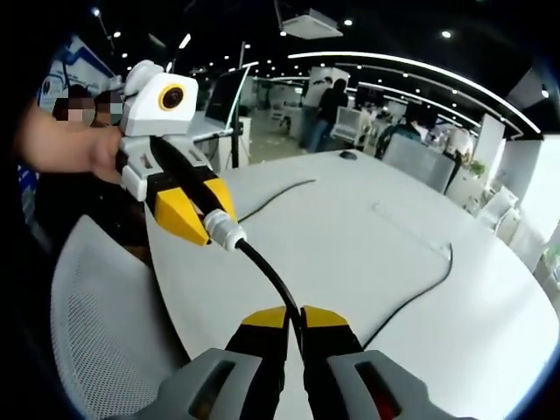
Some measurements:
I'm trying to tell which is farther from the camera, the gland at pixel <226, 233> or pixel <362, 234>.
Pixel <362, 234> is farther.
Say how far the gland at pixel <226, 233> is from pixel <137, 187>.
It's about 85 mm.
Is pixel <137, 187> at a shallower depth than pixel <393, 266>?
yes
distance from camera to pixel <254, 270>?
About 315 mm from the camera.
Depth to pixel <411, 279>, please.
The depth is 318 mm.
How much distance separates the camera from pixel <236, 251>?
It's 346 mm away.
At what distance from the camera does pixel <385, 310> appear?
Close to 263 mm.
